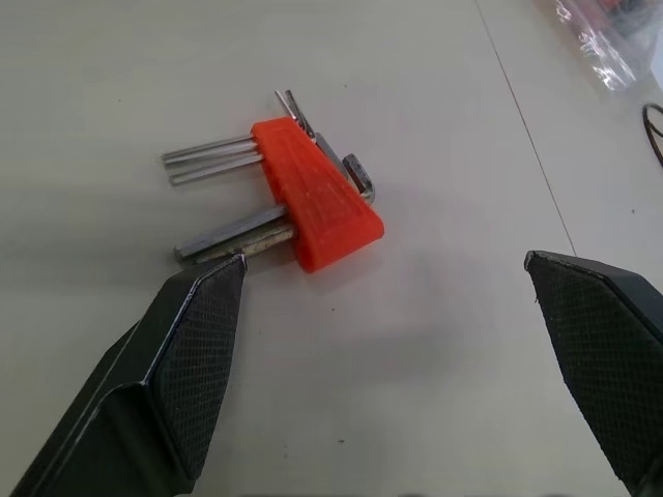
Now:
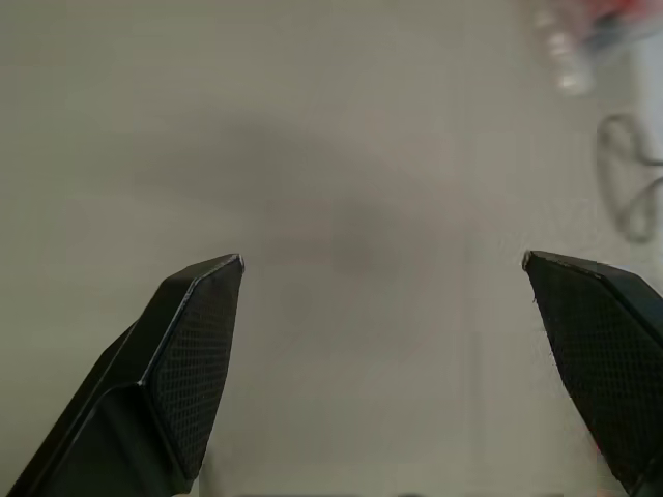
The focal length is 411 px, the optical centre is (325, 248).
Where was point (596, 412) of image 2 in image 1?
on the gripper
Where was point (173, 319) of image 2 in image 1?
on the gripper
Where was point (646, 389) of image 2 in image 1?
on the gripper
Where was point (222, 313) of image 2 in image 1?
on the gripper
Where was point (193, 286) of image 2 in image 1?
on the gripper
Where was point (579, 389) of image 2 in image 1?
on the gripper
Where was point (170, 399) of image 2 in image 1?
on the gripper
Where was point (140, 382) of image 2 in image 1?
on the gripper
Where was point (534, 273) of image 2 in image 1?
on the gripper
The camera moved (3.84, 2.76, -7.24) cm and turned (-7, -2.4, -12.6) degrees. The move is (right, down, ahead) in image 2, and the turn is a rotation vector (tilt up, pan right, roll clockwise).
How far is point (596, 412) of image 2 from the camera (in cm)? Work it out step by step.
Same point in image 1: it moves with the camera, so can't triangulate
Depth: about 7.4 cm
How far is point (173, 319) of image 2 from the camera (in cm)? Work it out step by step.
Same point in image 1: it moves with the camera, so can't triangulate
Depth: about 6.6 cm
